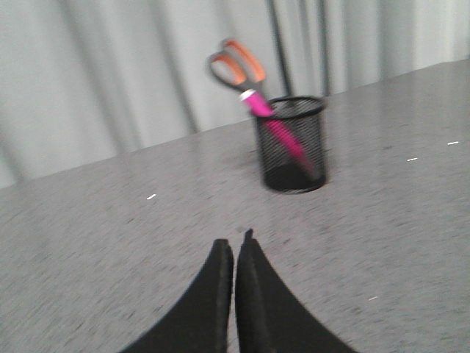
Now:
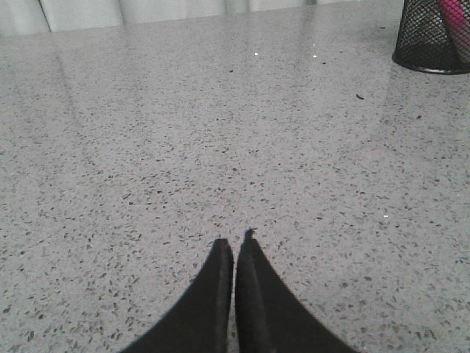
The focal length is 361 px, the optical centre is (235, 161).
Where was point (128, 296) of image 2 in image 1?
out of view
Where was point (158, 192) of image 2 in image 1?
out of view
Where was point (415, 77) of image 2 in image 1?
[282, 199]
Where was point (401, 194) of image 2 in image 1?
hidden
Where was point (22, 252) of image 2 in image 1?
out of view
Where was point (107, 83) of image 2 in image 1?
[5, 264]
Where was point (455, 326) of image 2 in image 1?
out of view
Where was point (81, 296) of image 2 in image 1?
out of view
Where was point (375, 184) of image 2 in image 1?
hidden
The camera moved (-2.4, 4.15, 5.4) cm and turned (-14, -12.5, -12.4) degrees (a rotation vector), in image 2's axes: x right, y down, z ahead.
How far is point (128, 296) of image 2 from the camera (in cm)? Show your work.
Match in image 1: out of view, so can't triangulate
Estimated depth: about 16.0 cm
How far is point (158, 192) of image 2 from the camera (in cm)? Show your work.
Match in image 1: out of view, so can't triangulate
Estimated depth: about 21.7 cm
